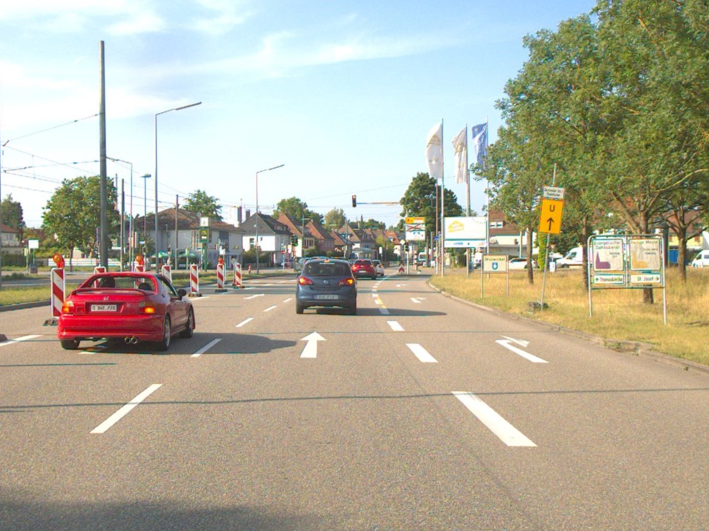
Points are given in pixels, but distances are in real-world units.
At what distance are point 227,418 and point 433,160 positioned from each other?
5772 centimetres

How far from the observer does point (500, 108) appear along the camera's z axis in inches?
1229

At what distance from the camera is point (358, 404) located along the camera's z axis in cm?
954

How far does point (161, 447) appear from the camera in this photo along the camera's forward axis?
718 cm

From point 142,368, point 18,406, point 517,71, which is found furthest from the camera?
point 517,71

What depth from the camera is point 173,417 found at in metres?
8.54

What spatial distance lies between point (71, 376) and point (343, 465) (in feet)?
19.0

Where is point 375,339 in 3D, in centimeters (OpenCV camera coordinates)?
(40, 136, 1736)

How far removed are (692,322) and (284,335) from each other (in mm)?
10505

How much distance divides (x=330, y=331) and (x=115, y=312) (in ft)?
21.1

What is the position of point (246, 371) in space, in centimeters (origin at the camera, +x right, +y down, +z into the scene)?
(-146, 137, 1206)

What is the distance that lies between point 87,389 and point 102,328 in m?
2.95

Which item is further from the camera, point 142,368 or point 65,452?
point 142,368

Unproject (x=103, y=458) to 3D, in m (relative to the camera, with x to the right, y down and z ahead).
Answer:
(-1.92, 1.41, 6.78)

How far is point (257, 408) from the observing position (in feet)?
30.0

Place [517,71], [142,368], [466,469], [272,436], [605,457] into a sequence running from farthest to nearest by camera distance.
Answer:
[517,71] > [142,368] > [272,436] > [605,457] > [466,469]

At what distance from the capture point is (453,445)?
7509 millimetres

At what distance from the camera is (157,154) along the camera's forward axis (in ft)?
149

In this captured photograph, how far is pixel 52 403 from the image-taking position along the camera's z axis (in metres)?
9.23

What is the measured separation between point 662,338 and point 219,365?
839 cm

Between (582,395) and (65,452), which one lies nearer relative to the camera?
(65,452)

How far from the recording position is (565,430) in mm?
8281

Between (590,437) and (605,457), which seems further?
(590,437)
